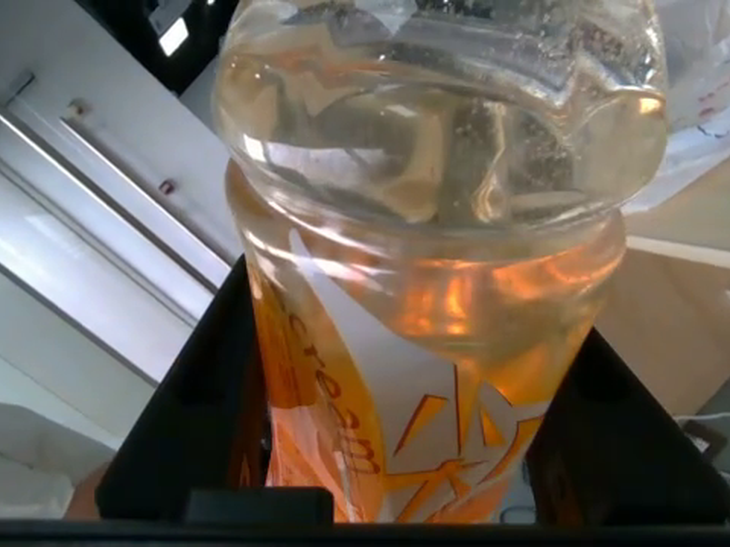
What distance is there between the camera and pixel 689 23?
1.919 ft

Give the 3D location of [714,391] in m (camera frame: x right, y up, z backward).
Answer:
(0.903, -0.305, -1.323)

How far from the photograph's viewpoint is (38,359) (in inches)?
73.16

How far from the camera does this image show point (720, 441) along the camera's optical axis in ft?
4.060

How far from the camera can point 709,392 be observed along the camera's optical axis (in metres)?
1.322

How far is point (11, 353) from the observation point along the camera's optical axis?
1.832 meters

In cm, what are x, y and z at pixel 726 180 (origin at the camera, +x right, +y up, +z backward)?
(29.3, 7.6, -41.4)

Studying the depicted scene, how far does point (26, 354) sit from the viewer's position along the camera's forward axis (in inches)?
72.66

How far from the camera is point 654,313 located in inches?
48.63

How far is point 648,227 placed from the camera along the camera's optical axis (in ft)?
1.488

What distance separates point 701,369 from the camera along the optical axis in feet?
4.258
